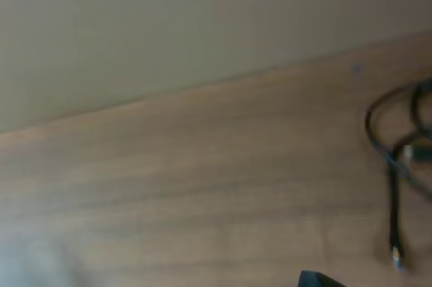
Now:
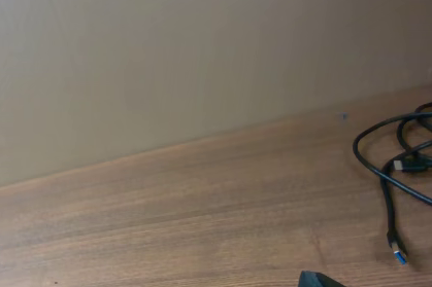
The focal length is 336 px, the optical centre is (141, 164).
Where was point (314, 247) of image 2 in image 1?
[321, 239]
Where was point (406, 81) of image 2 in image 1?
[430, 25]
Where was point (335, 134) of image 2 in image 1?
[347, 95]
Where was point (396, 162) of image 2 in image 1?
[406, 146]
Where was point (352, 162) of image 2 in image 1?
[362, 136]
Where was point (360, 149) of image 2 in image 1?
[371, 124]
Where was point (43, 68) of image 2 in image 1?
[26, 13]
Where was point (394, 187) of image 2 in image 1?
[400, 174]
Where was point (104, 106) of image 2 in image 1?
[99, 54]
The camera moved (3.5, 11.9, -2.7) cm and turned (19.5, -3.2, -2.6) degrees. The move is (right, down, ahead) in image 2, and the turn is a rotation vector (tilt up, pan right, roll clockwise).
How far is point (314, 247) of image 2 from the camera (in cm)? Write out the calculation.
Same point in image 1: (321, 239)
Lens distortion: small
Without the rotation = (321, 239) rotated by (-19.5, 3.2, 2.6) degrees = (371, 391)
Parallax in y = 391 − 247 = 144 px
Pixels from centre = 391 − 164 = 227 px
Depth = (focal length × move down − pixels from centre × move ahead) ÷ parallax = (336 × 11.9 − 227 × (-2.7)) ÷ 144 = (3998.4 − (-612.9)) ÷ 144 = 4611.3 ÷ 144 = 32.0 cm
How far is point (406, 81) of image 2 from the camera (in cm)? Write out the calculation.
Same point in image 1: (430, 25)
Lens distortion: small
Without the rotation = (430, 25) rotated by (-19.5, 3.2, 2.6) degrees = (445, 156)
Parallax in y = 156 − 81 = 75 px
Pixels from centre = 156 − 164 = -8 px
Depth = (focal length × move down − pixels from centre × move ahead) ÷ parallax = (336 × 11.9 − (-8) × (-2.7)) ÷ 75 = (3998.4 − 21.6) ÷ 75 = 3976.8 ÷ 75 = 53.0 cm
